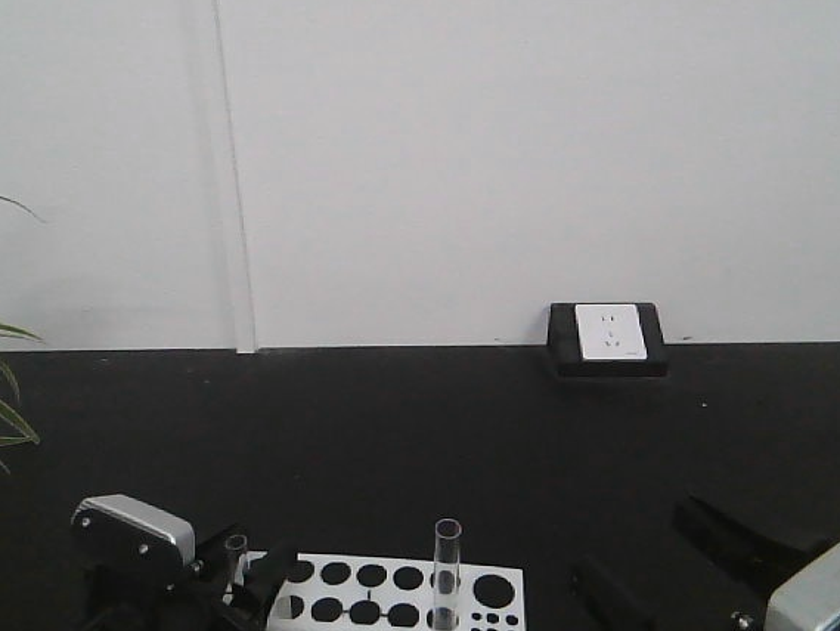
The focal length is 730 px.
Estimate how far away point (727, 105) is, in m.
0.925
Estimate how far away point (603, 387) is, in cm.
96.8
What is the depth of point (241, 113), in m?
0.914
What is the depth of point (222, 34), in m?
0.874
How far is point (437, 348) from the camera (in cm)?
105.0
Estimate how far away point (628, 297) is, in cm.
102.4
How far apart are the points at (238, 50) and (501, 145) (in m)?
0.345
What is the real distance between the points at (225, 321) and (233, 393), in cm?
13.8
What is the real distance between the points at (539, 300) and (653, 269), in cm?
16.3
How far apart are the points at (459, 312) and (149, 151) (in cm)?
46.7
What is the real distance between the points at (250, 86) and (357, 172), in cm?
16.9
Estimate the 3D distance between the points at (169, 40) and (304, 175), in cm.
22.6
